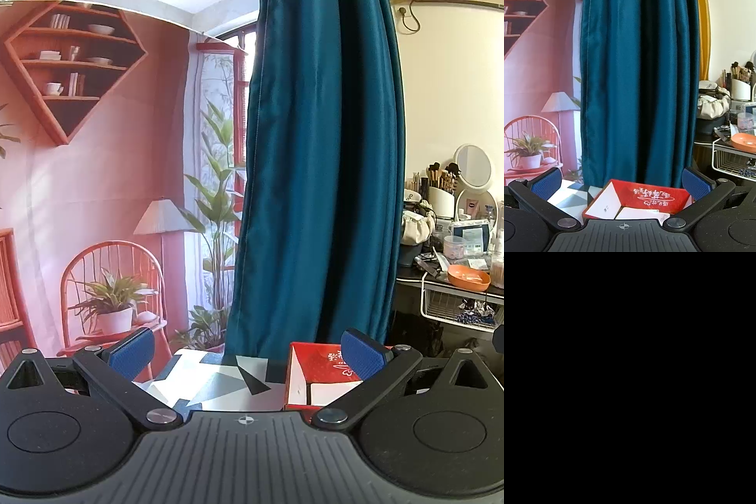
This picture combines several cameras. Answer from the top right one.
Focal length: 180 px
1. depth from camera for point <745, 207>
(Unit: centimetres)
5.9 cm
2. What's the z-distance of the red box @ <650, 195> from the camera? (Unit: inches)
25.0 in
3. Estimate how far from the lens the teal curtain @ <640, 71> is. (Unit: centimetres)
65.3 cm
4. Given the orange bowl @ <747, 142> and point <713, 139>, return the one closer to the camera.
the orange bowl @ <747, 142>
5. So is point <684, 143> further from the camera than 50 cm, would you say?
yes
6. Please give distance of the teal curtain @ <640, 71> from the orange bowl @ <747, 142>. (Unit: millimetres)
502 mm
